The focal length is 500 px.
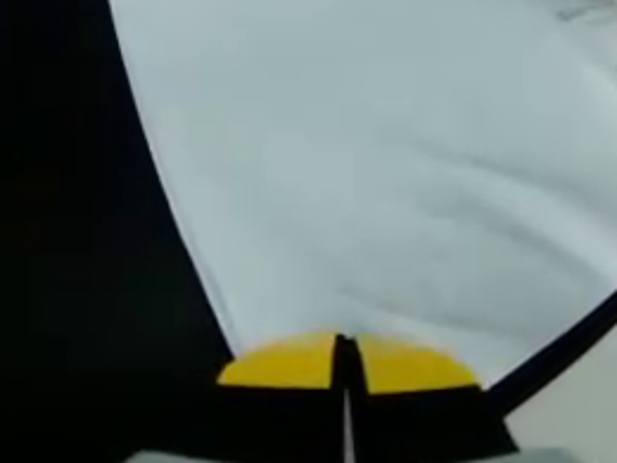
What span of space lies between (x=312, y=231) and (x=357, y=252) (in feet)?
0.048

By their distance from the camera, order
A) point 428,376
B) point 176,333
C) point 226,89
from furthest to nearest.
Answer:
point 226,89 > point 176,333 > point 428,376

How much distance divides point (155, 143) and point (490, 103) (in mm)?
124

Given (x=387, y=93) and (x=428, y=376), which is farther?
(x=387, y=93)

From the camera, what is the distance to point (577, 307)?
14.0 cm

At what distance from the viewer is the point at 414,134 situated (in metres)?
0.170

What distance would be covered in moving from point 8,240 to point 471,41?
19.6 centimetres

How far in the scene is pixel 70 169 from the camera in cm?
15.4

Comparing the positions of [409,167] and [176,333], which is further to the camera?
[409,167]

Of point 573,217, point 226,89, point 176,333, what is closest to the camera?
point 176,333

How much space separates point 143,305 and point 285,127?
77 mm

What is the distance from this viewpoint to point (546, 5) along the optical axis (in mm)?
216

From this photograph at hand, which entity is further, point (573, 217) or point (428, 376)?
point (573, 217)

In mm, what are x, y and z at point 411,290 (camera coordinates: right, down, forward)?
(29, 18, 141)

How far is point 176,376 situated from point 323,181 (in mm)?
75

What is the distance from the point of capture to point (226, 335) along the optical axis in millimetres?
132

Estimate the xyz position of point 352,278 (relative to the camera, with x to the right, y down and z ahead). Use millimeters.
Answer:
(12, 14, 142)

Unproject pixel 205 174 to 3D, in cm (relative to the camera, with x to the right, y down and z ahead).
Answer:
(-3.3, -1.7, 15.7)

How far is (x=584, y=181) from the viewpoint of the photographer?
16.1cm

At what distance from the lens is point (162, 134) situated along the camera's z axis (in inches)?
6.46

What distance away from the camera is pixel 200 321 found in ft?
0.442

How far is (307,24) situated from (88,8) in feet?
0.338

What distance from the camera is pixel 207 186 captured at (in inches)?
6.09
